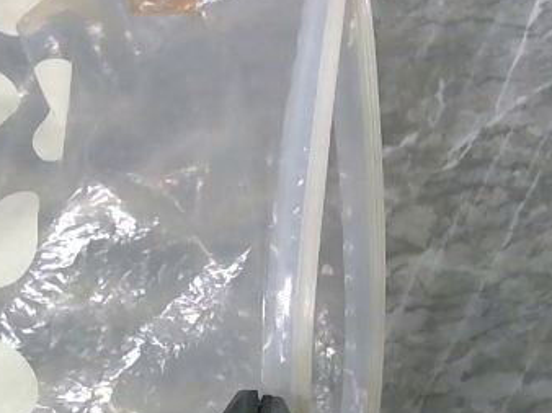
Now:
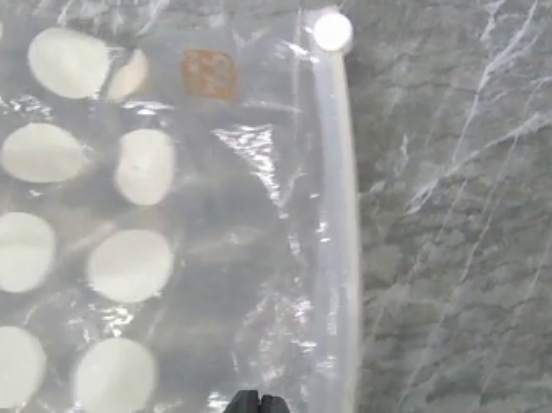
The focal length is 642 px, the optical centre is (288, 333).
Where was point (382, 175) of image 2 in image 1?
[415, 126]
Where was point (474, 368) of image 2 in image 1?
[517, 343]
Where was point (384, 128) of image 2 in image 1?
[417, 71]
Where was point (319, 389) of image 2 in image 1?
[340, 365]
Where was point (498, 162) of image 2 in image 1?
[550, 109]
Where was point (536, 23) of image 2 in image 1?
out of view
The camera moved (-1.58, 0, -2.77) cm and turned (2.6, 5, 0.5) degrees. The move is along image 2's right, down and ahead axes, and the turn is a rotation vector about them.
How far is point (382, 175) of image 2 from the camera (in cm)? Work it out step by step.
Match in image 1: (415, 126)
Lens distortion: small
Corrected for the turn = (415, 126) rotated by (-2.6, -5, -0.5) degrees = (355, 159)
Shift in x = 355 - 382 = -27 px
Pixels from centre = 355 - 288 = 67 px
Depth = (focal length × move right - pixels from centre × move ahead) / shift = (642 × (-1.58) - 67 × (-2.77)) / (-27) = (-1014.36 - (-185.59)) / (-27) = -828.77 / (-27) = 30.7 cm
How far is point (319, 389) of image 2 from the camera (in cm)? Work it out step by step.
Match in image 1: (340, 365)
Lens distortion: small
Corrected for the turn = (340, 365) rotated by (-2.6, -5, -0.5) degrees = (284, 394)
Shift in x = 284 - 319 = -35 px
Pixels from centre = 284 - 288 = -4 px
Depth = (focal length × move right - pixels from centre × move ahead) / shift = (642 × (-1.58) - (-4) × (-2.77)) / (-35) = (-1014.36 - 11.08) / (-35) = -1025.44 / (-35) = 29.3 cm
